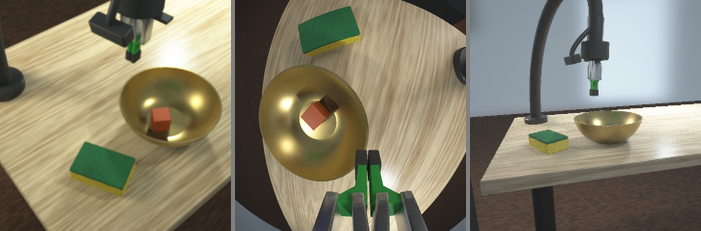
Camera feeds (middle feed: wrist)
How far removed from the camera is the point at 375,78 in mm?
195

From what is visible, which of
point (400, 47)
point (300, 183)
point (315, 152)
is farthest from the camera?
point (300, 183)

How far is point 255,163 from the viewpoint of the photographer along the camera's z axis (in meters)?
1.289

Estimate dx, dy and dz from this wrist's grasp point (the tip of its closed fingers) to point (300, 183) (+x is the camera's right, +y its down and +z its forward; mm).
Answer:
(-157, 144, 165)

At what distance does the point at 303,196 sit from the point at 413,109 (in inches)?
14.90

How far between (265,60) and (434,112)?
1418mm

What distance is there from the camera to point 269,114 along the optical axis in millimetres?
182

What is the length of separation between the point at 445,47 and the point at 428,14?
3.26 inches

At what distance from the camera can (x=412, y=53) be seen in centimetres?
17.6

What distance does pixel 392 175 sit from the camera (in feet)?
0.781

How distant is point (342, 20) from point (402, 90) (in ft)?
0.519

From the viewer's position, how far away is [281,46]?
193mm

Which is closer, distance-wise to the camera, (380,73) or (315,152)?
(380,73)

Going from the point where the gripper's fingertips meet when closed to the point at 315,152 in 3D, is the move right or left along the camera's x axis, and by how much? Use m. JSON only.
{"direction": "left", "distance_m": 0.085}

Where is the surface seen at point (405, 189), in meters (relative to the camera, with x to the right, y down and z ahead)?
(0.144, 0.197, 0.247)

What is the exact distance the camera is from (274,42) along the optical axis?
192mm

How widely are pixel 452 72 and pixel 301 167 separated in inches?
14.20

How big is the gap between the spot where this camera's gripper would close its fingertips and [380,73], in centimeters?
14.7

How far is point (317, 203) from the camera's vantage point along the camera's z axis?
28.8cm

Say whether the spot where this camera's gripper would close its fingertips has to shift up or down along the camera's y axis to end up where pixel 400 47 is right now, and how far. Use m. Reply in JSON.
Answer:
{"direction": "up", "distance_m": 0.164}

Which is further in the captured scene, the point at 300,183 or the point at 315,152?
the point at 300,183

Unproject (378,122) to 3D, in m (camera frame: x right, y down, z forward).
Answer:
(0.050, 0.012, 0.212)

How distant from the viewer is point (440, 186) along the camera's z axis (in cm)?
24.1

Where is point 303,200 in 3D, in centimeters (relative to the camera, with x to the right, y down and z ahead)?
(-15.7, 26.7, 29.1)

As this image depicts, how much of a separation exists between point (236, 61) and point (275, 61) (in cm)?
170.5

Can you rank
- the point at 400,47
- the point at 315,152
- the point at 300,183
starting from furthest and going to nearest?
the point at 300,183 > the point at 315,152 > the point at 400,47
